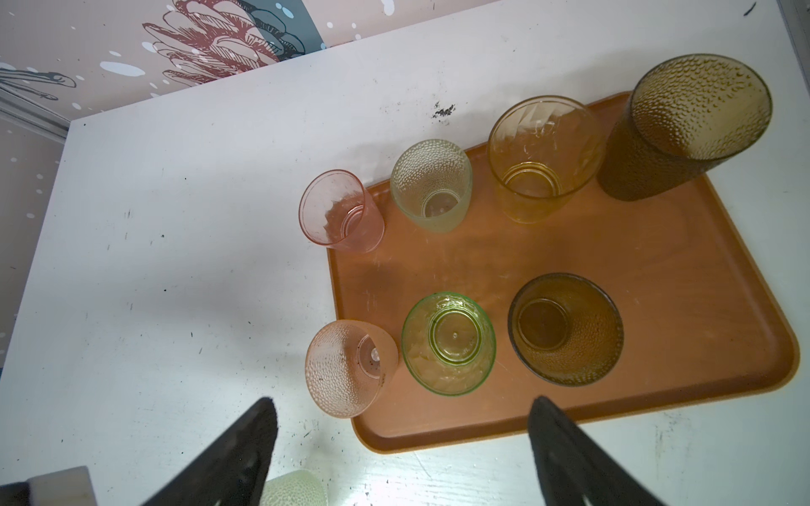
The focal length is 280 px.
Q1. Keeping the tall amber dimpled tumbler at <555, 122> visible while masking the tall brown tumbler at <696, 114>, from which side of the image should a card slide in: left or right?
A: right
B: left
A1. A

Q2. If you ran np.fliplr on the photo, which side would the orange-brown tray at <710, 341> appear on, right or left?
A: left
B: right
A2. A

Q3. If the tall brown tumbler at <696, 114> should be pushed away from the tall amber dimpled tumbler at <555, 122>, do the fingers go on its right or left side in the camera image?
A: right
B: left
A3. B

